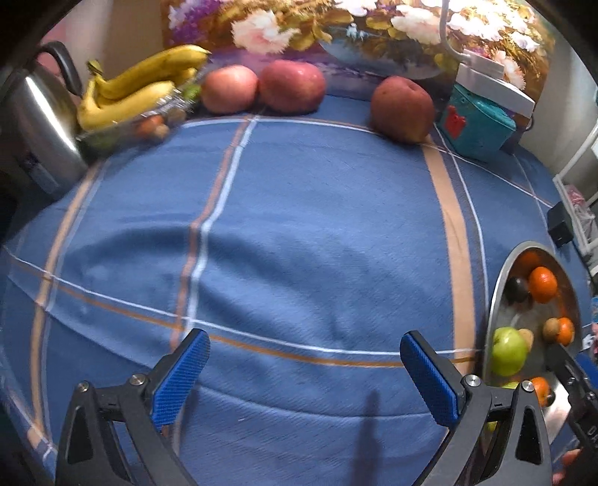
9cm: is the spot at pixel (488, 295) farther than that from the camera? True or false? True
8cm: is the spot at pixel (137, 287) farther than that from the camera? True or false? True
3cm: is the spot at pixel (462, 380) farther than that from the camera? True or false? True
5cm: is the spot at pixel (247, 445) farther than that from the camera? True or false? True
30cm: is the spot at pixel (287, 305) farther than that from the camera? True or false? False
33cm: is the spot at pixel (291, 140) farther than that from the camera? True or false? False
